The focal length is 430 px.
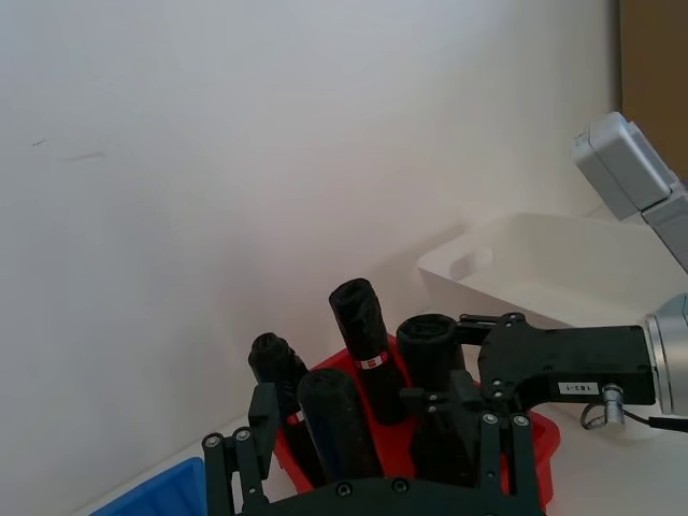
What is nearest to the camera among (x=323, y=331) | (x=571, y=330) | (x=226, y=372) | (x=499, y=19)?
(x=571, y=330)

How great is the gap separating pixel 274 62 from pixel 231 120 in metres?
0.09

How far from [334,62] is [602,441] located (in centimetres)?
49.0

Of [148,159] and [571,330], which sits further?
[148,159]

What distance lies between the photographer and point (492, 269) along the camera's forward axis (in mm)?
611

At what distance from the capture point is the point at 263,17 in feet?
1.54

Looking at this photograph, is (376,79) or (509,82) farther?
(509,82)

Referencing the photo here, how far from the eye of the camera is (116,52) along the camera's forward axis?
0.41 meters

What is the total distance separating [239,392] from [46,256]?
0.27m

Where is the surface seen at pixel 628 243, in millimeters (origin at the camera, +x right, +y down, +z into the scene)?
(324, -9, 481)

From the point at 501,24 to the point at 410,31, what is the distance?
0.17m

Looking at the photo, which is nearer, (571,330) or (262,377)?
(571,330)

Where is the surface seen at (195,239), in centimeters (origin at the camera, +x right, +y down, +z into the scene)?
(-17.0, -1.4, 47.8)

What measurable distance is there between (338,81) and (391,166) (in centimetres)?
13.3

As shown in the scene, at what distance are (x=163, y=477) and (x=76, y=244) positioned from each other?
24.1cm

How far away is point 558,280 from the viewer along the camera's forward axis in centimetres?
58.3

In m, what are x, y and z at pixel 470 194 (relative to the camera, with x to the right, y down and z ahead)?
(0.194, -0.090, 0.660)

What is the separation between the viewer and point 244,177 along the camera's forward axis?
1.616 ft

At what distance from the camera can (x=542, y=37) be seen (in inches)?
26.46

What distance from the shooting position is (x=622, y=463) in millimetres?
348

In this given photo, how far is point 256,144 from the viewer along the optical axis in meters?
0.49

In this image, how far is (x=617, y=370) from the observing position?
23.4 cm

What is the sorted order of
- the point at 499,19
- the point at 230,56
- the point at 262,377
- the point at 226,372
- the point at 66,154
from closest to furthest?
1. the point at 262,377
2. the point at 66,154
3. the point at 230,56
4. the point at 226,372
5. the point at 499,19
